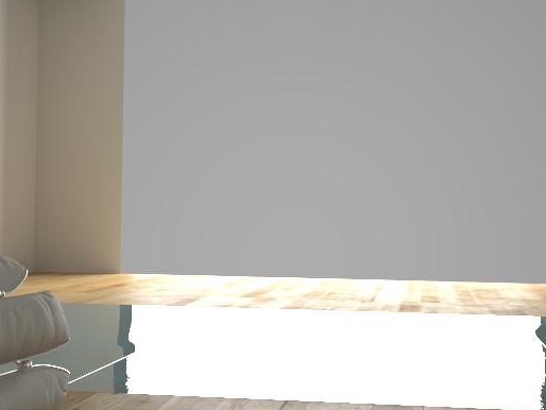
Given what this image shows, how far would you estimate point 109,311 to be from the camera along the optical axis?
4.62 m

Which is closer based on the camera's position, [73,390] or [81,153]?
[73,390]

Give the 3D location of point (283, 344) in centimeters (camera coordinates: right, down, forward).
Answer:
(4, 52, 349)

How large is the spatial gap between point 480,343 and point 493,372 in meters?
0.70

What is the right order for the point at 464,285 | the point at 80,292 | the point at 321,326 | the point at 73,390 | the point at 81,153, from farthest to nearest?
1. the point at 81,153
2. the point at 464,285
3. the point at 80,292
4. the point at 321,326
5. the point at 73,390

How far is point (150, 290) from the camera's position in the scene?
600 centimetres

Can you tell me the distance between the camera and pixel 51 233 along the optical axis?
783 cm

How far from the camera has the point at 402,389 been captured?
2.60m

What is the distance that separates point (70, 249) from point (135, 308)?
10.4ft

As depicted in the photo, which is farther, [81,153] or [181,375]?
[81,153]

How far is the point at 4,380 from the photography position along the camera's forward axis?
1876 mm

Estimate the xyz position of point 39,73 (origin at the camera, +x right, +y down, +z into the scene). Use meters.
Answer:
(-1.93, -1.09, 7.87)

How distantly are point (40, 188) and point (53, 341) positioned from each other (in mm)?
6046

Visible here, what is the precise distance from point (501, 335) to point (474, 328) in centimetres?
23

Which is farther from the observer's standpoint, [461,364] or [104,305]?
[104,305]

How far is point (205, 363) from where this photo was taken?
3.01 metres

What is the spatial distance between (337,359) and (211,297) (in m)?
2.43

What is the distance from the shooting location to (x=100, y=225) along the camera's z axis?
7.77 meters

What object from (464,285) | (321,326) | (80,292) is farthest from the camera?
(464,285)

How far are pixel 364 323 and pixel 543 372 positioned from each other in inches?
54.9

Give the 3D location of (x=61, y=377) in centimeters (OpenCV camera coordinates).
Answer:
(-46, 37, 204)

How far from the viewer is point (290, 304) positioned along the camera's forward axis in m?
5.16

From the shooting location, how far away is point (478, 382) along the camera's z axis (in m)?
2.72
